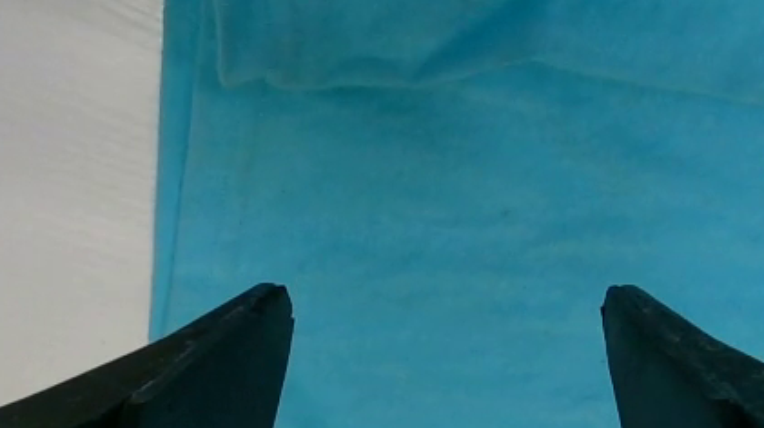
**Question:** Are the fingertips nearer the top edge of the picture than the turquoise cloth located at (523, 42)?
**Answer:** no

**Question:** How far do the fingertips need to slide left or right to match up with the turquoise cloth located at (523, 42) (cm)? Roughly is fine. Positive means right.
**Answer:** 2

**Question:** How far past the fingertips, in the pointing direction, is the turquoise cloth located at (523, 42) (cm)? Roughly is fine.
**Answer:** 7

